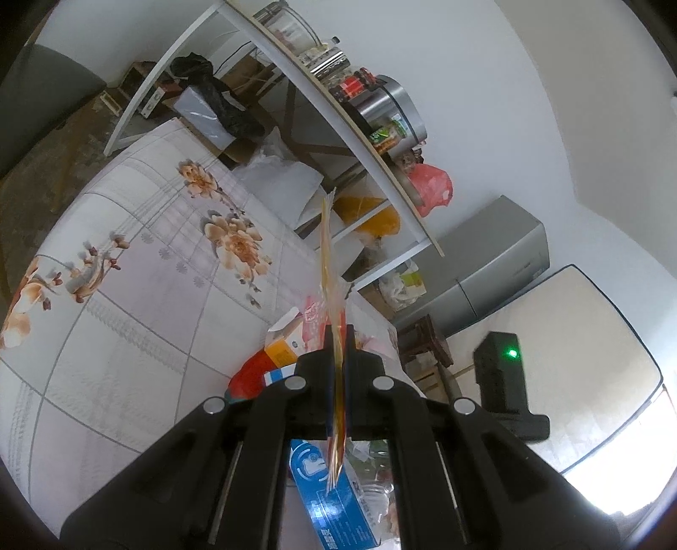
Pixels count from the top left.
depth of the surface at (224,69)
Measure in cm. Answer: roughly 100.3 cm
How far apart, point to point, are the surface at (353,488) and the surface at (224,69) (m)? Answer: roughly 1.661 m
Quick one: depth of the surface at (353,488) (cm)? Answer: roughly 16.2 cm
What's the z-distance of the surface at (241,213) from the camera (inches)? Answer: roughly 15.9 in
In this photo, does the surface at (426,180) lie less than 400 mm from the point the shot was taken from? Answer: no
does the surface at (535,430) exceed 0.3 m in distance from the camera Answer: no
